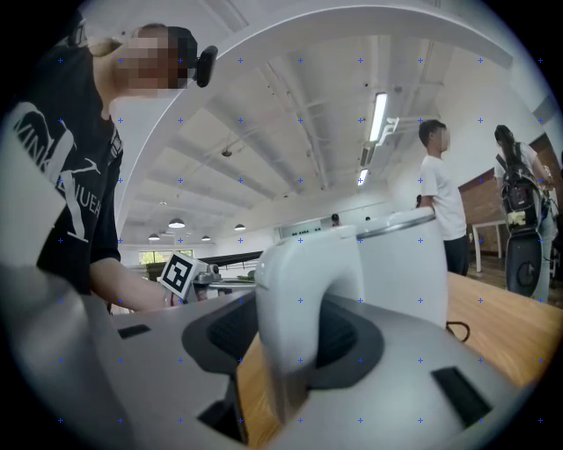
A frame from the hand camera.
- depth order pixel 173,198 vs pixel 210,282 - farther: pixel 173,198
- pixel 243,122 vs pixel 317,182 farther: pixel 317,182
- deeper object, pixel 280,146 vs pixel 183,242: pixel 183,242
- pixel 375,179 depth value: 5.35 m
